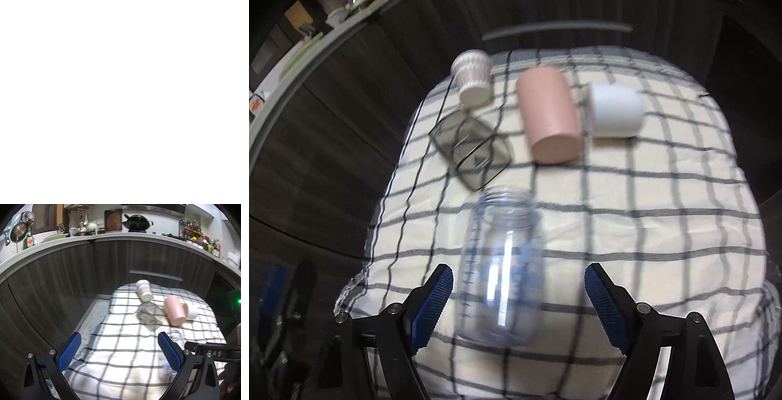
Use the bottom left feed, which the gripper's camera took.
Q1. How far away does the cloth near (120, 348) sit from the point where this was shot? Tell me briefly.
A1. The range from the camera to the cloth near (120, 348) is 246 mm.

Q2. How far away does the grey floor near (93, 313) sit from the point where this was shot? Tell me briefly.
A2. The range from the camera to the grey floor near (93, 313) is 1035 mm.

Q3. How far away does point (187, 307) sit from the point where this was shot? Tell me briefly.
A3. The range from the camera to point (187, 307) is 285 mm.

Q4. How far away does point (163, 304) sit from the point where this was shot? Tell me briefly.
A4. The range from the camera to point (163, 304) is 395 mm.

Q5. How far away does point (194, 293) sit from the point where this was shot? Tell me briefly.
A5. The range from the camera to point (194, 293) is 824 mm.

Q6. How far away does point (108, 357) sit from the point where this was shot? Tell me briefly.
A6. The range from the camera to point (108, 357) is 224 mm.

